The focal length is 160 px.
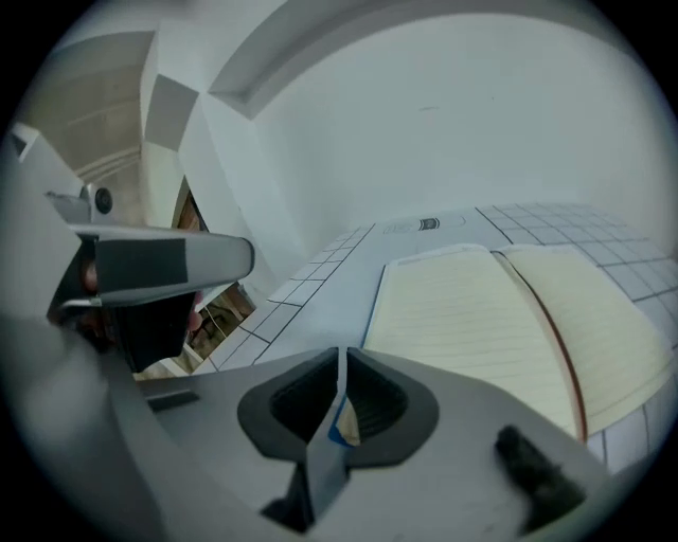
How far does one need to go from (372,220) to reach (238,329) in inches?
18.41

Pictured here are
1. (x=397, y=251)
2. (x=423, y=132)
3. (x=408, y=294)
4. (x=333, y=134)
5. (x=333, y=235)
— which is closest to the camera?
(x=408, y=294)

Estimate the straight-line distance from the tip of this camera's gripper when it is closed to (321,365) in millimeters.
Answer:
26

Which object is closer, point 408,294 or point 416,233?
point 408,294

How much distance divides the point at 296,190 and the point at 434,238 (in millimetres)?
514

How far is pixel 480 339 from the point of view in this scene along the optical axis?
96 mm

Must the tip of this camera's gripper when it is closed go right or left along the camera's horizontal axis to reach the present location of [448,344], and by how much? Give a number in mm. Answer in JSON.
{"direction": "right", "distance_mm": 93}

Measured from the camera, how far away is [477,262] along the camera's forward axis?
0.568 feet

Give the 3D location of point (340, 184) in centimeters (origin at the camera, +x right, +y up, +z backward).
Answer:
(-0.1, 27.3, -48.5)

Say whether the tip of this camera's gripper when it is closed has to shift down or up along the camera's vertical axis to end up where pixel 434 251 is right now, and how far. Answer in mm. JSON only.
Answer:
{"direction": "up", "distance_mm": 81}

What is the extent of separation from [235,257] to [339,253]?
30.6 cm

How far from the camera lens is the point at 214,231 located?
0.64m

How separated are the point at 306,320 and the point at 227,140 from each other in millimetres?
659

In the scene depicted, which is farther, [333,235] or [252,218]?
[333,235]

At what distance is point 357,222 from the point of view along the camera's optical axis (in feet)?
1.75

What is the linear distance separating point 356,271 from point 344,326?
0.389 ft

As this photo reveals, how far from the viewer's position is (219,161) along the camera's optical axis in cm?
39.6

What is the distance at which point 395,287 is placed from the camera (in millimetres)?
196

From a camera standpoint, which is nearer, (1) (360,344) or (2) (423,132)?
(1) (360,344)

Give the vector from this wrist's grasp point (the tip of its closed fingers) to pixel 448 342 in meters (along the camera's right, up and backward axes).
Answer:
(0.094, -0.007, -0.002)

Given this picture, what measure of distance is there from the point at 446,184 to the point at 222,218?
30.87 inches

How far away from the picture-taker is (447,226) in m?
0.30

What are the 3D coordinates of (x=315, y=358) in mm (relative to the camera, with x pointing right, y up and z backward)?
(-16, -56, -91)

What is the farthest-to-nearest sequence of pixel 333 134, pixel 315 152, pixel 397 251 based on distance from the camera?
pixel 315 152, pixel 333 134, pixel 397 251

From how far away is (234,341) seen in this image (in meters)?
0.20

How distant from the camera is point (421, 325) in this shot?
13.3cm

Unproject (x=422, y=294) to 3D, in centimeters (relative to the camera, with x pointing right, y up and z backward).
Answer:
(9.1, -2.9, -16.7)
